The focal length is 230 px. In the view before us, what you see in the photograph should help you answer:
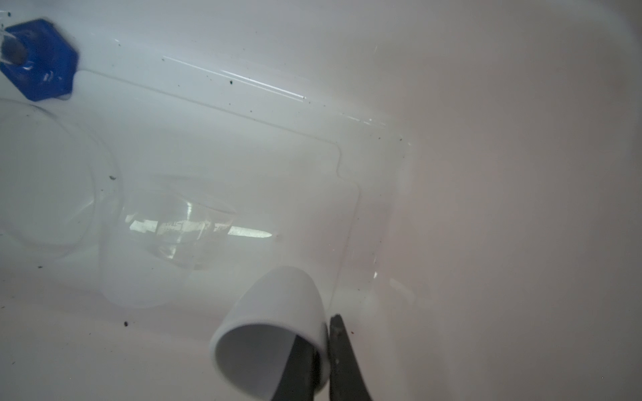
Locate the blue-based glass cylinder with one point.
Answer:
(37, 62)

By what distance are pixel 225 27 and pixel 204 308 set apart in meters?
0.181

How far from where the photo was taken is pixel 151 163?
150mm

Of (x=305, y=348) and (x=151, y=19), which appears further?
(x=151, y=19)

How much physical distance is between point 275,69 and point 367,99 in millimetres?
64

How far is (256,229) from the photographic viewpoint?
0.161 meters

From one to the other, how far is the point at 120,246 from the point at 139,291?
33mm

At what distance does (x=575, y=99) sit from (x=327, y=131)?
0.185m

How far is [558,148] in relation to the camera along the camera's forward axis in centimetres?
16.9

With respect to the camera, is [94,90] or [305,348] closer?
[305,348]

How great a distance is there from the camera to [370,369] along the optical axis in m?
0.183

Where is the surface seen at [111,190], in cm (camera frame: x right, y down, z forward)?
(-13.9, -0.7, 15.0)

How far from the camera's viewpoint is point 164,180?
0.152 meters

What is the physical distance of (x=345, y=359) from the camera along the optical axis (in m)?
0.070

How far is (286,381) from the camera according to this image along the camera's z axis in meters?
0.063

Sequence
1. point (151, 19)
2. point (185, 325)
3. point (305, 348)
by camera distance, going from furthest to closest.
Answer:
point (185, 325) > point (151, 19) > point (305, 348)

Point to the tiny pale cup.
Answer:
[274,322]

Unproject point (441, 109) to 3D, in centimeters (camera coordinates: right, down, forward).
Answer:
(8.7, -6.1, 15.9)

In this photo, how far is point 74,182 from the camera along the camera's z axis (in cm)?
14.8
